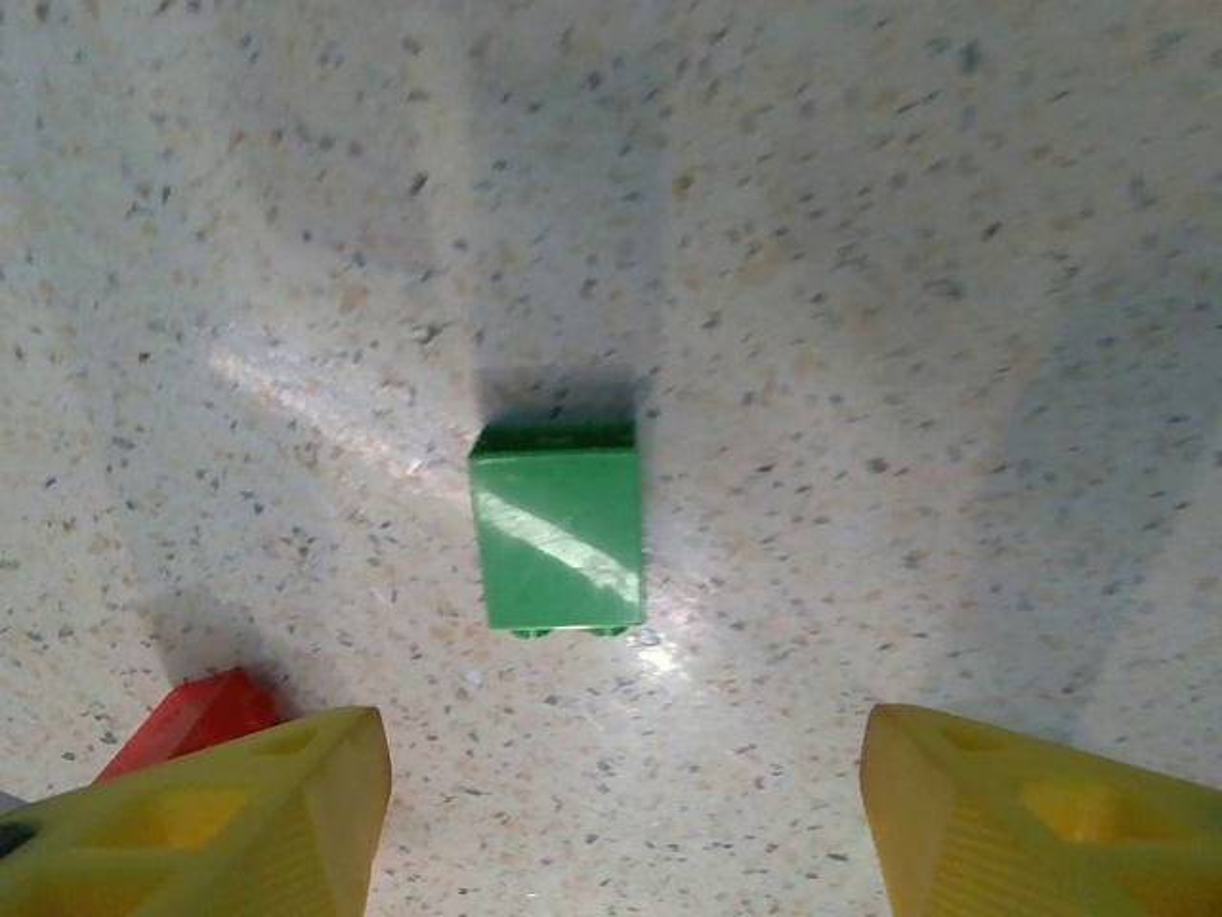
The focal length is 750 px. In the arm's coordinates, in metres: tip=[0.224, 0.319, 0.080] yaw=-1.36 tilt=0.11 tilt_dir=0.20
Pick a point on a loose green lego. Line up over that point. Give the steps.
Loose green lego: pixel (558, 526)
Going straight down, the gripper lands at: (622, 551)
Offset right in the image ≈ -0.012 m
Offset up in the image ≈ 0.006 m
Image right, in the arm's axes = (cos(yaw), sin(yaw)) = (cos(-1.36), sin(-1.36)) = (0.209, -0.978)
Image up, in the arm's axes = (-sin(yaw), cos(yaw)) = (0.978, 0.209)
Move = offset right × image right + offset up × image up = -0.012 × (0.209, -0.978) + 0.006 × (0.978, 0.209) = (0.003, 0.013) m
Goal = tip + move = (0.224, 0.319) + (0.003, 0.013) = (0.227, 0.332) m
Distance to move = √(0.003² + 0.013²) = 0.013 m
Already lined up (within 0.02 m)? 0.013 < 0.02, so yes
